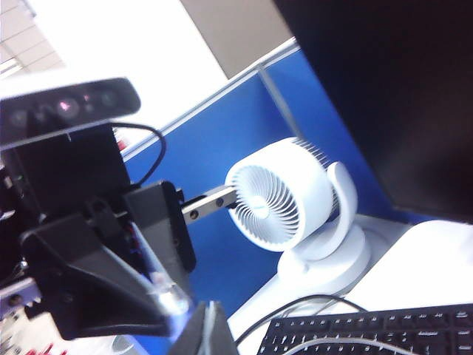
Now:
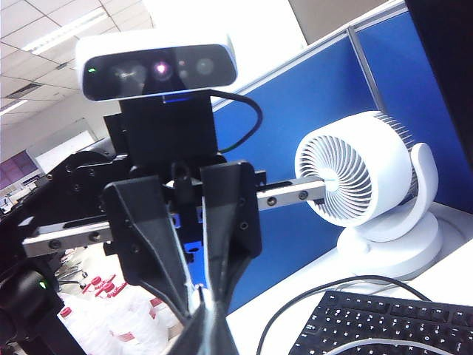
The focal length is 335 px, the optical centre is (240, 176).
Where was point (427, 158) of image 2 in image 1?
[343, 175]
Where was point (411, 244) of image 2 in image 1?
[343, 257]
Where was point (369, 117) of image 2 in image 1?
[287, 144]
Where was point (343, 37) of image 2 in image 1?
[254, 73]
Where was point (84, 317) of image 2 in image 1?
out of view
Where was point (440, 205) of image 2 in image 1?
[362, 217]
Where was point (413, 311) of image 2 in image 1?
[352, 324]
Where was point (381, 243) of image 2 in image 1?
[317, 261]
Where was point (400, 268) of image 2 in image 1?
[337, 282]
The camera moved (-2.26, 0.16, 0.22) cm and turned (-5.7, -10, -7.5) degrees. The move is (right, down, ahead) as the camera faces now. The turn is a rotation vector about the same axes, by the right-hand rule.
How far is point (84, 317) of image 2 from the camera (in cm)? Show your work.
Match in image 1: out of view, so can't triangulate
Depth by eye ≈ 173.9 cm
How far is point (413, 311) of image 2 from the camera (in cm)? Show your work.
Match in image 1: (352, 324)
Lens distortion: small
With the camera's turn undone = (352, 324) rotated by (5.7, 10, 7.5) degrees = (396, 312)
Shift in x = 396 − 413 = -17 px
Pixels from centre = 396 − 240 = 156 px
Depth = (focal length × move right − pixels from centre × move ahead) / shift = (335 × (-2.26) − 156 × 0.22) / (-17) = (-757.1 − 34.32) / (-17) = -791.42 / (-17) = 46.6 cm
